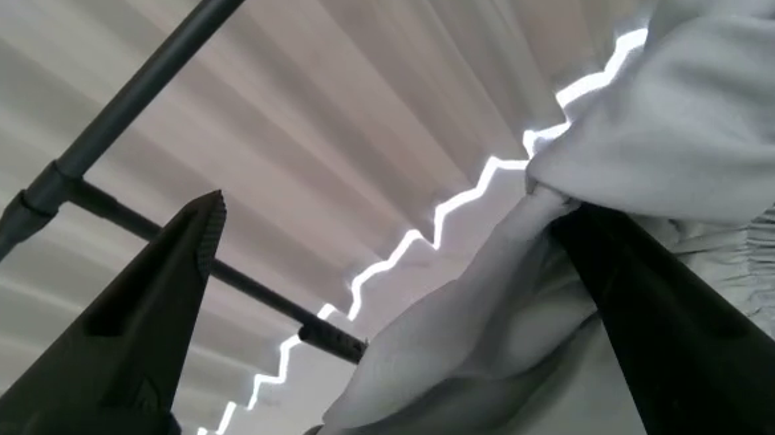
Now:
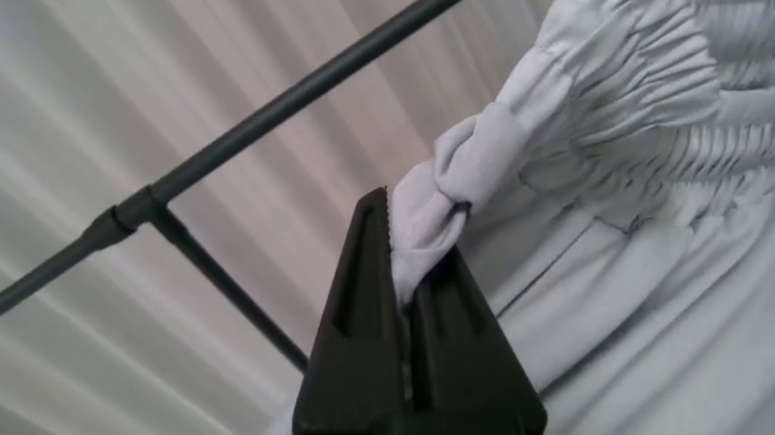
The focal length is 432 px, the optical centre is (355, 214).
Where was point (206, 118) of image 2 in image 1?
[115, 57]
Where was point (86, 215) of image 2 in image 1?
[13, 187]
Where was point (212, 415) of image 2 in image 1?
[206, 350]
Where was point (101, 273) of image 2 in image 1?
[53, 243]
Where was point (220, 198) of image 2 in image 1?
[156, 142]
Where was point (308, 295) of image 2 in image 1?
[272, 222]
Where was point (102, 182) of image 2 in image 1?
[19, 149]
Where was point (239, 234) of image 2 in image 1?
[186, 175]
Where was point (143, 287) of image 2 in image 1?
[101, 248]
